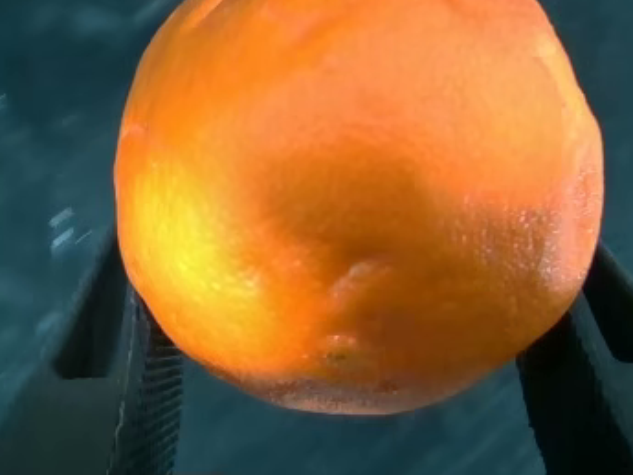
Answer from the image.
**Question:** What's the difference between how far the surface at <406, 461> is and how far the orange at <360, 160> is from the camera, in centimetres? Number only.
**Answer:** 19.1

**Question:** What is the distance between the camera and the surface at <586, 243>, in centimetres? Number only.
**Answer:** 7.4

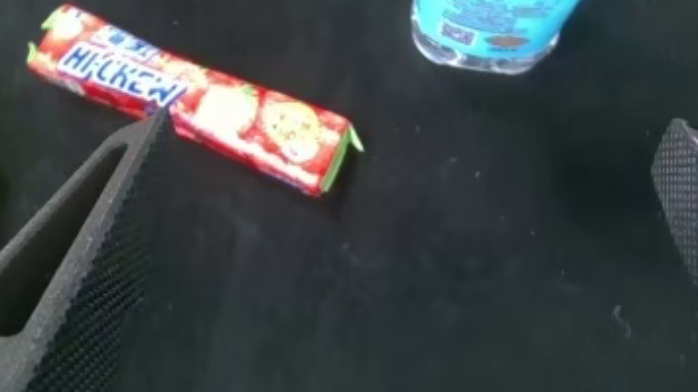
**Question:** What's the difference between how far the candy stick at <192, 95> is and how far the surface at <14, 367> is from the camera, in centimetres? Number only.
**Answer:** 16.3

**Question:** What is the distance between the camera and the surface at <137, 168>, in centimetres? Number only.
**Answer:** 10.6

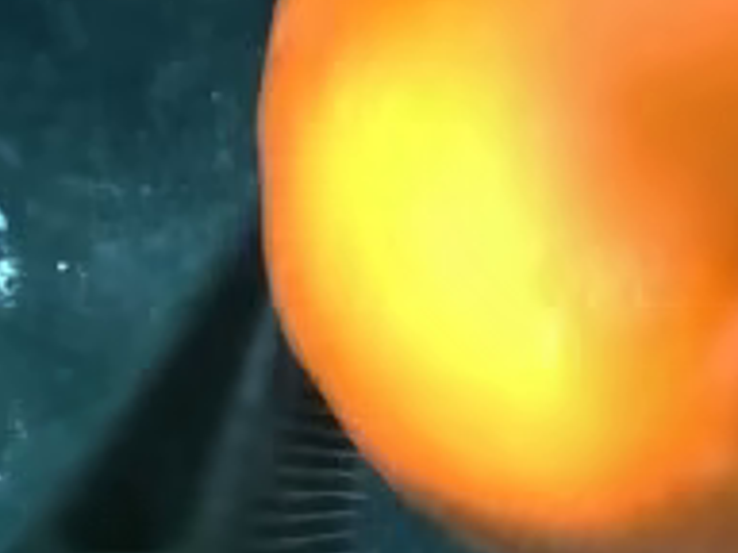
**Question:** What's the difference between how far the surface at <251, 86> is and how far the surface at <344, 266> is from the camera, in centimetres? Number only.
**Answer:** 5.9

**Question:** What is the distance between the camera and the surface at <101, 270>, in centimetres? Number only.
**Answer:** 12.8

